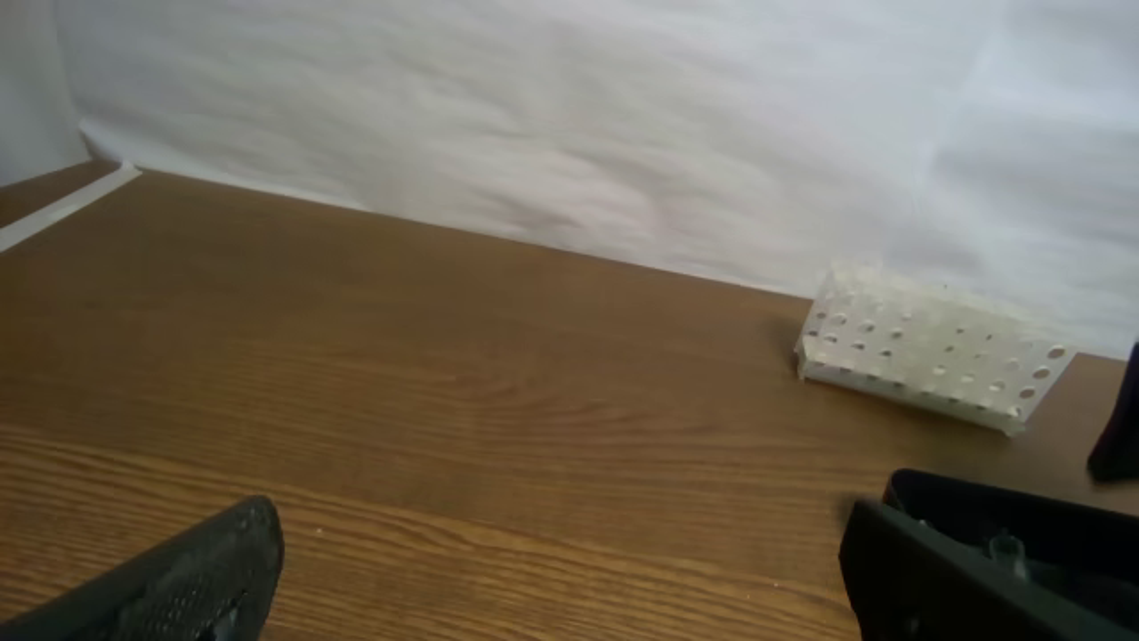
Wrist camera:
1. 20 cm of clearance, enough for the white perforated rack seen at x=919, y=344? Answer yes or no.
yes
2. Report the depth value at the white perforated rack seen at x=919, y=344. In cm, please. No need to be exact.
45 cm
